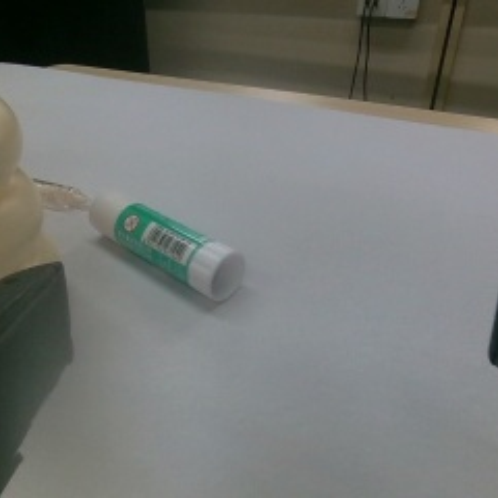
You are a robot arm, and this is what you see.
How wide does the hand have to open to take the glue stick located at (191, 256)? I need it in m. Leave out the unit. 0.022
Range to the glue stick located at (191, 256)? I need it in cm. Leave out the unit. 20.5
